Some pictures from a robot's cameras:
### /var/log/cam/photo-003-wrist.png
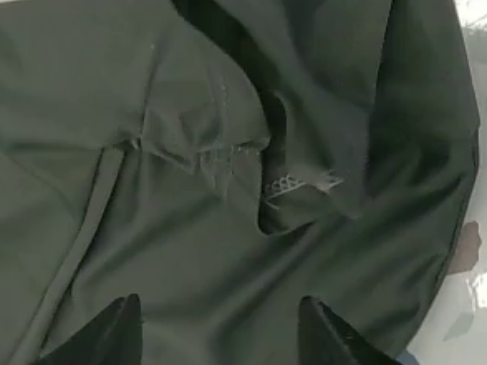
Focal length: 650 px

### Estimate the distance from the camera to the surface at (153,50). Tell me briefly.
Close to 267 mm.

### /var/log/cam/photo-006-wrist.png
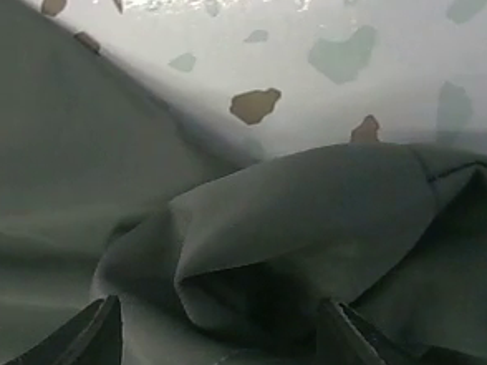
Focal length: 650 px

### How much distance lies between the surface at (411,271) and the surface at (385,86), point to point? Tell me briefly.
Around 56 mm.

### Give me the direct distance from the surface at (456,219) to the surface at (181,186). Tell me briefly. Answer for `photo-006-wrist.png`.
approx 96 mm

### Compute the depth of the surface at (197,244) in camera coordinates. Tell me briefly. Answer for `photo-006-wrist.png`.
Looks like 171 mm.

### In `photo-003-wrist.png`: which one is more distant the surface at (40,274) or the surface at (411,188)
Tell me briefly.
The surface at (40,274), by depth.

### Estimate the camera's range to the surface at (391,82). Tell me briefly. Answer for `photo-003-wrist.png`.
236 mm.

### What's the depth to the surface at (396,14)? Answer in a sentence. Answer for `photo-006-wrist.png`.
Its depth is about 187 mm.

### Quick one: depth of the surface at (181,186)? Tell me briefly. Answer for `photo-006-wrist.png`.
Roughly 228 mm from the viewpoint.

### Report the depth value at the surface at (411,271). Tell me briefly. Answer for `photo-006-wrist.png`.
Looks like 172 mm.

